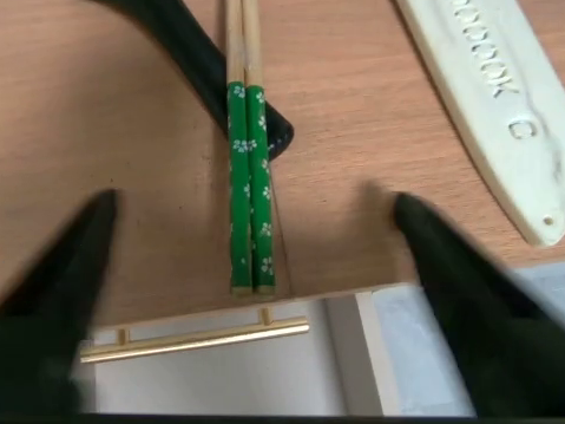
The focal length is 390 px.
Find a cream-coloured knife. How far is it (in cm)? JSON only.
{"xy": [510, 109], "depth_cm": 14.6}
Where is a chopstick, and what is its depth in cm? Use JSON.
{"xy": [235, 28], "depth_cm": 15.5}
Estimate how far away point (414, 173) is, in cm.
14.7
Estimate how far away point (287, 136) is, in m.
0.143
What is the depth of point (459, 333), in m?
0.088
